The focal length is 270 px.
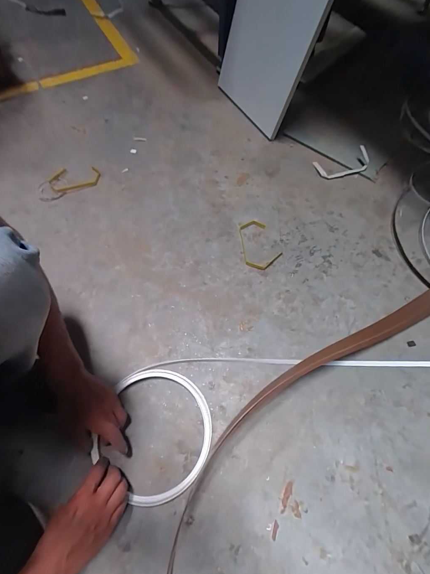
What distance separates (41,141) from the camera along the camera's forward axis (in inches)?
36.90

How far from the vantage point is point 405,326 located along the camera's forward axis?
60.0cm

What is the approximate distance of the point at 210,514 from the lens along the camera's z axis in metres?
0.432

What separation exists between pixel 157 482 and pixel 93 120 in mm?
1131

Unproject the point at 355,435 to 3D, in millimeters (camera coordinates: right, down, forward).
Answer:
(258, 276, 496)

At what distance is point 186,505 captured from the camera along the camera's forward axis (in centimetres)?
43.6

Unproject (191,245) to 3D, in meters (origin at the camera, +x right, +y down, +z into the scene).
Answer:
(-0.063, -0.105, 0.710)

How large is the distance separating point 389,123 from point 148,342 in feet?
3.603

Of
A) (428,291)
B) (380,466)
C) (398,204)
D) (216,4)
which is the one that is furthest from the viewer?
(216,4)

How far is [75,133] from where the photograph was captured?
96.2 centimetres

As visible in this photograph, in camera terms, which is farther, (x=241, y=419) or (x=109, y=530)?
(x=241, y=419)

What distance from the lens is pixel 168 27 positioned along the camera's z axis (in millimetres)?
1474

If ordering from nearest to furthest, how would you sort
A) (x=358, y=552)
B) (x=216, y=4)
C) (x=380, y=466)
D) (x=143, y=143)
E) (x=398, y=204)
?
(x=358, y=552)
(x=380, y=466)
(x=398, y=204)
(x=143, y=143)
(x=216, y=4)

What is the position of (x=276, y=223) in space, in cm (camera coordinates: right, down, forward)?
(16.3, -16.8, 75.0)

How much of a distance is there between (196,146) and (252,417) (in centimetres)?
84.8

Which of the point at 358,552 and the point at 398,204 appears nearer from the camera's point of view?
the point at 358,552

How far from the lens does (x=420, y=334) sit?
1.948 feet

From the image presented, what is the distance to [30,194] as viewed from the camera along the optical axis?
801 mm

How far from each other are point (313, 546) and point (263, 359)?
0.997ft

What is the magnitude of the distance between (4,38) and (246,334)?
6.112 feet

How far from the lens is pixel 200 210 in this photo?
75.7 cm

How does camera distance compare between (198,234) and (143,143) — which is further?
(143,143)

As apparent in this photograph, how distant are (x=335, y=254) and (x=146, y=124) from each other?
2.608 ft
